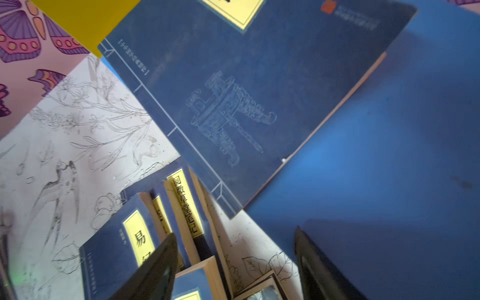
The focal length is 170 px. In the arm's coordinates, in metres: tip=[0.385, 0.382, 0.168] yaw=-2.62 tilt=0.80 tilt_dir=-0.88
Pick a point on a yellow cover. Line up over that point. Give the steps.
Yellow cover: pixel (89, 19)
Going straight down, the gripper lands at: (252, 219)
Gap right in the picture: about -0.119 m
Gap up in the picture: about 0.157 m
Picture right, in the arm's axes = (cos(yaw), sin(yaw)) = (cos(-2.62), sin(-2.62)) = (-0.867, -0.498)
Picture up, in the arm's axes = (-sin(yaw), cos(yaw)) = (0.498, -0.867)
Move = gap right * picture right + gap up * picture up = -0.119 * (-0.867, -0.498) + 0.157 * (0.498, -0.867) = (0.181, -0.077) m
New position = tip + move = (0.385, 0.382) + (0.181, -0.077) = (0.566, 0.305) m
Length of the move = sqrt(0.181^2 + (-0.077)^2) = 0.197 m
Lined up before moving (within 0.02 m)? 0.197 >= 0.02, so no
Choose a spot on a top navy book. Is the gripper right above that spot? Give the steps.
Top navy book: pixel (239, 78)
Going straight down, the gripper lands at: (252, 219)
Gap right in the picture: about 0.006 m, after correcting for the viewing angle (in raw pixels, the point is left of the landing spot)
Gap up in the picture: about 0.089 m
Picture right, in the arm's axes = (cos(yaw), sin(yaw)) = (cos(-2.62), sin(-2.62)) = (-0.867, -0.498)
Picture up, in the arm's axes = (-sin(yaw), cos(yaw)) = (0.498, -0.867)
Move = gap right * picture right + gap up * picture up = 0.006 * (-0.867, -0.498) + 0.089 * (0.498, -0.867) = (0.039, -0.080) m
New position = tip + move = (0.385, 0.382) + (0.039, -0.080) = (0.424, 0.302) m
Length of the move = sqrt(0.039^2 + (-0.080)^2) = 0.089 m
Lined up (within 0.02 m)? 0.089 >= 0.02, so no
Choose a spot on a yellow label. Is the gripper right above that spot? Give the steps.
Yellow label: pixel (135, 226)
Going straight down, the gripper lands at: (252, 219)
Gap right in the picture: about -0.152 m
Gap up in the picture: about -0.006 m
Picture right, in the arm's axes = (cos(yaw), sin(yaw)) = (cos(-2.62), sin(-2.62)) = (-0.867, -0.498)
Picture up, in the arm's axes = (-sin(yaw), cos(yaw)) = (0.498, -0.867)
Move = gap right * picture right + gap up * picture up = -0.152 * (-0.867, -0.498) + (-0.006) * (0.498, -0.867) = (0.129, 0.081) m
New position = tip + move = (0.385, 0.382) + (0.129, 0.081) = (0.514, 0.463) m
Length of the move = sqrt(0.129^2 + 0.081^2) = 0.152 m
Lined up (within 0.02 m)? 0.152 >= 0.02, so no
